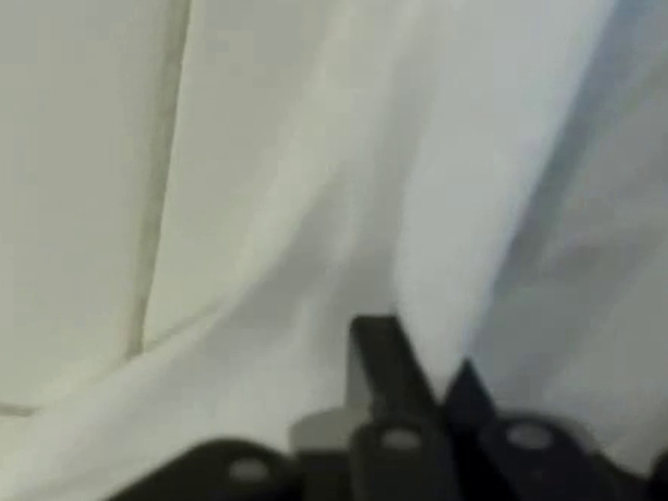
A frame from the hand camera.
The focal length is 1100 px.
i need the depth for the spot at pixel (x=92, y=389)
Depth: 196 millimeters.
i need the depth for the tissue @ (x=491, y=30)
Depth: 156 millimeters.
i need the depth for the spot at pixel (x=604, y=287)
Depth: 189 millimeters.
